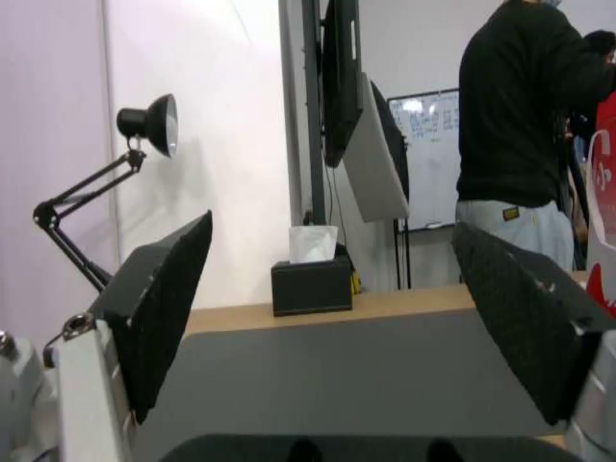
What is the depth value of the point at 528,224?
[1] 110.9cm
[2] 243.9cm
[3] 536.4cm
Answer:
1
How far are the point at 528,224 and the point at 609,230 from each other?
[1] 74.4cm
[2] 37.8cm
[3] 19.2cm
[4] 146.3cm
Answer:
1
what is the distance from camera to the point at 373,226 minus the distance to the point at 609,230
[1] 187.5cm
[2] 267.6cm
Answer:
2
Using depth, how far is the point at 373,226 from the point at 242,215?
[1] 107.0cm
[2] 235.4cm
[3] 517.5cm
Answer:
2
